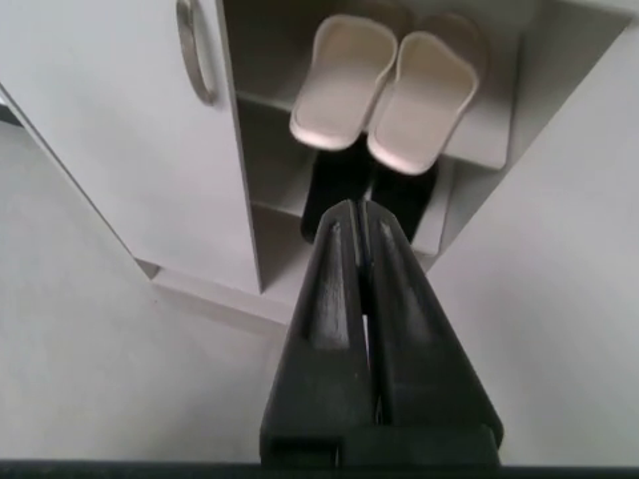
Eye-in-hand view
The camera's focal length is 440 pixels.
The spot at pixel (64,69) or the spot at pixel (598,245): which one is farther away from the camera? the spot at pixel (64,69)
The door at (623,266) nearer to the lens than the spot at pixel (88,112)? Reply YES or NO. YES
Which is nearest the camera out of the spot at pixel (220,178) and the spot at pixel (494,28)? the spot at pixel (494,28)
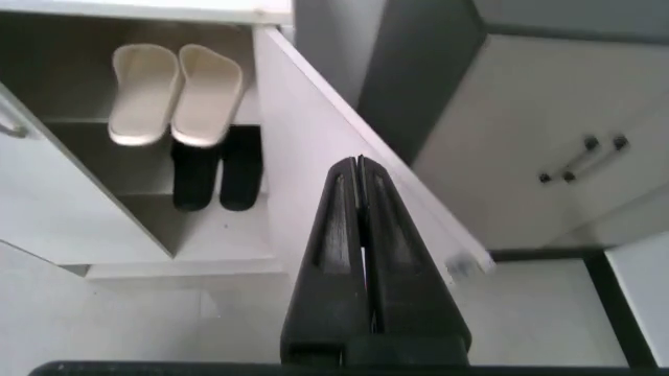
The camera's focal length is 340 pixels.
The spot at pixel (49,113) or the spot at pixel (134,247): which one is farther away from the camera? the spot at pixel (134,247)
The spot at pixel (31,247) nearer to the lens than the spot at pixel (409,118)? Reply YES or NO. NO
